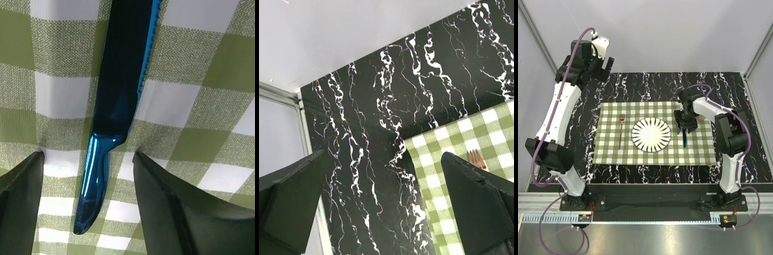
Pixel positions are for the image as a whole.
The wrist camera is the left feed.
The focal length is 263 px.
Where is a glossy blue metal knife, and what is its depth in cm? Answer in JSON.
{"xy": [124, 75], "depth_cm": 11.3}
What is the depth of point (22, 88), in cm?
12.2
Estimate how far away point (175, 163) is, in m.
0.15
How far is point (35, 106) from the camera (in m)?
0.13
